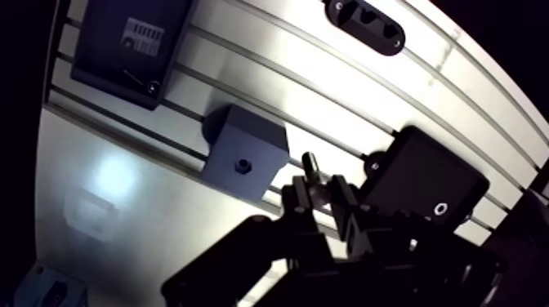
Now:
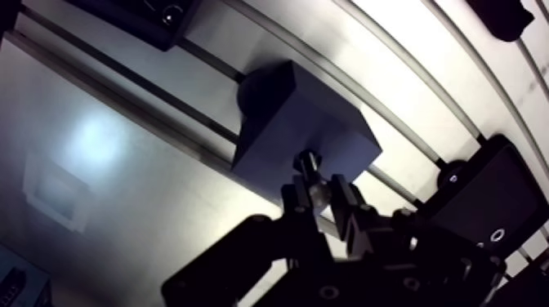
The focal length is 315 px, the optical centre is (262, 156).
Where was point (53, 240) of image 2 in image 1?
[88, 252]
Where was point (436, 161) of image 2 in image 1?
[360, 156]
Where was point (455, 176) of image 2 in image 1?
[376, 164]
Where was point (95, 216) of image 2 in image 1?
[120, 227]
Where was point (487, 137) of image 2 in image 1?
[398, 130]
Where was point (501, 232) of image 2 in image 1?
[443, 205]
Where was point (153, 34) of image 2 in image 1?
[143, 101]
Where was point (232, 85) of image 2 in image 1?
[198, 124]
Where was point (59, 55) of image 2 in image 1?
[83, 116]
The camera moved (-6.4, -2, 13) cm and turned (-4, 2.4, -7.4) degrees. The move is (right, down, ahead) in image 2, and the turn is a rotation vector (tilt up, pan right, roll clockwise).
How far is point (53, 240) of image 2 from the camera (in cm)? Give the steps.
In image 1: (88, 252)
Lens distortion: too large to triangulate
Estimated depth ≈ 35.8 cm
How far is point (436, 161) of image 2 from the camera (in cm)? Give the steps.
In image 1: (360, 156)
Lens distortion: too large to triangulate
Estimated depth ≈ 29.3 cm
